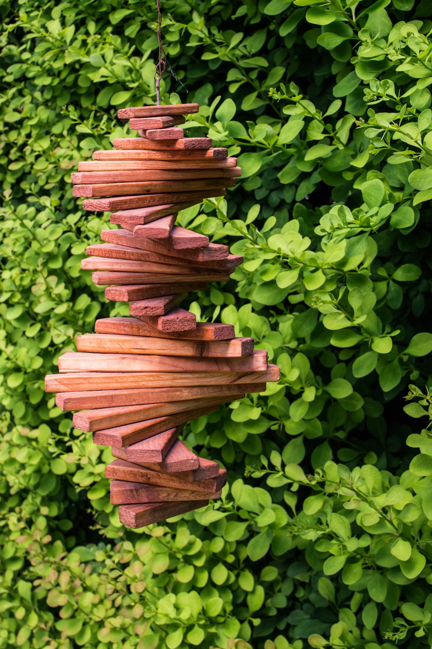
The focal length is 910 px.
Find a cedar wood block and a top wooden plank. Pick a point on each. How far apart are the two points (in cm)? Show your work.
Cedar wood block: at (154, 380), depth ≈ 96.2 cm
Top wooden plank: at (157, 111), depth ≈ 96.5 cm
Gap in the image plane ≈ 28.7 cm
Depth gap = 96.5 - 96.2 = 0.3 cm
Straight-line distance = √(gap in the image plane² + depth gap²) = √(28.7² + 0.3²) = 28.7 cm
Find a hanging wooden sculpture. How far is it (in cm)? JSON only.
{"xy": [159, 331], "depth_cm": 97.1}
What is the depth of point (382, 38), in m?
1.19
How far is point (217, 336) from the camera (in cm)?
94.4
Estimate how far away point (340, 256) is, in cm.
118.3
